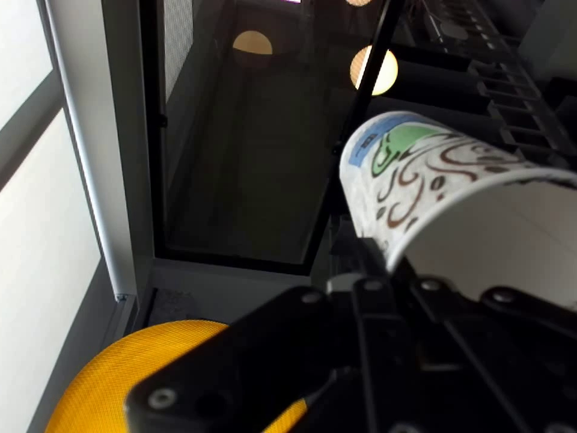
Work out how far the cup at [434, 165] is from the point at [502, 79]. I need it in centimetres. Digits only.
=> 380.2
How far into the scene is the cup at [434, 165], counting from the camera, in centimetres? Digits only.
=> 15.4
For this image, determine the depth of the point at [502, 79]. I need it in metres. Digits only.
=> 3.428
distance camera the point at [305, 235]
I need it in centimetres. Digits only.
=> 173.3
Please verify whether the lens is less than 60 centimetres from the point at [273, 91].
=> no
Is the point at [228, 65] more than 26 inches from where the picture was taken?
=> yes
